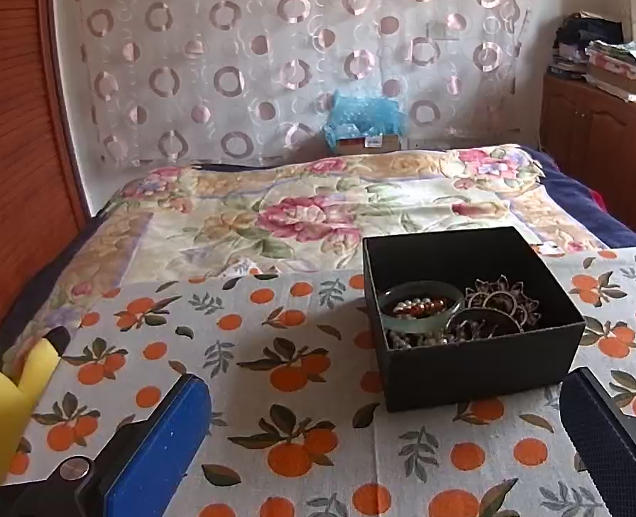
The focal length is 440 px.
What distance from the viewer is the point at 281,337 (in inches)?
13.13

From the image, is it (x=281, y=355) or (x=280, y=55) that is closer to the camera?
(x=281, y=355)

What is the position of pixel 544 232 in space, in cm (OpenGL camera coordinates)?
(56.0, 6.4, -98.1)

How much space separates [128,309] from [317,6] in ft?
6.09

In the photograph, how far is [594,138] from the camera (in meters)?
1.64

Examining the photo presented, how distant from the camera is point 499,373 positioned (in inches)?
9.66

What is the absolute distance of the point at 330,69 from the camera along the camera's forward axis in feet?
6.41

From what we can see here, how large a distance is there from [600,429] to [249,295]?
1.088 feet

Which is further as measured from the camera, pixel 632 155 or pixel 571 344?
pixel 632 155

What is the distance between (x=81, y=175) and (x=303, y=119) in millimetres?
1230

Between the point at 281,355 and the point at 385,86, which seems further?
the point at 385,86

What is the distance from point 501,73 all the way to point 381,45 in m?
0.63

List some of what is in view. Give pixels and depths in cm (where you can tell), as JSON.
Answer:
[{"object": "orange-print cloth", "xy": [387, 487], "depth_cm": 21.8}, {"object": "green bangle", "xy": [420, 307]}]

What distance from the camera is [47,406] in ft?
0.92

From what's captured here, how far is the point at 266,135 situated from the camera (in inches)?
82.00

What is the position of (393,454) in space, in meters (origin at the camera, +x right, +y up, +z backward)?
(0.041, -0.115, -0.236)

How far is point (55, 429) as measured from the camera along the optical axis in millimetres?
263

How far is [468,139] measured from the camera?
6.861 ft
